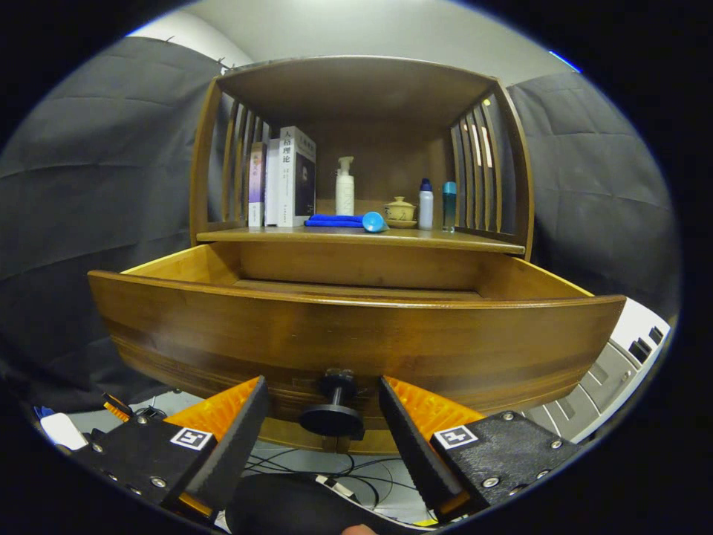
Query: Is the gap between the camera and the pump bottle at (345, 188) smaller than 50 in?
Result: Yes
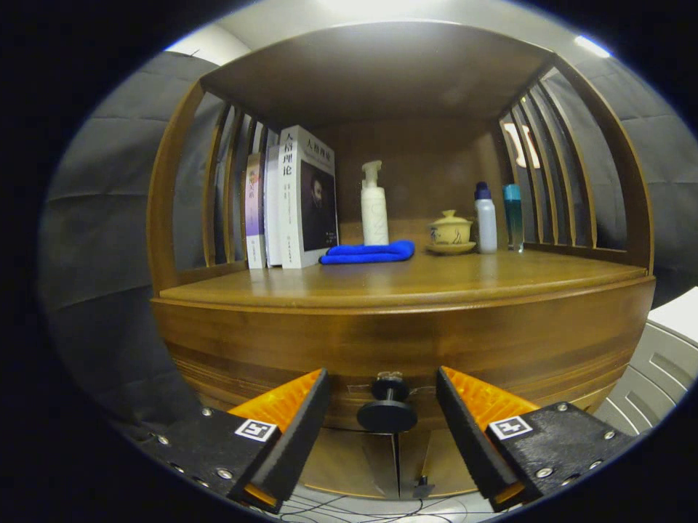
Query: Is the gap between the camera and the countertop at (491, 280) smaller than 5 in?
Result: No
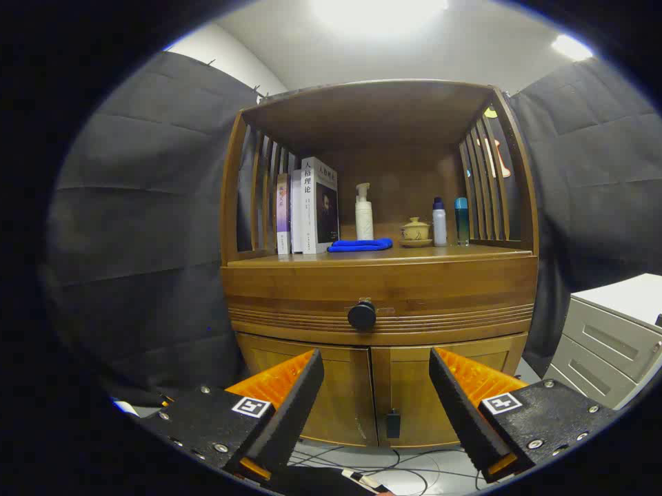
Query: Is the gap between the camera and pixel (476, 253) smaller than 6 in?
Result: No
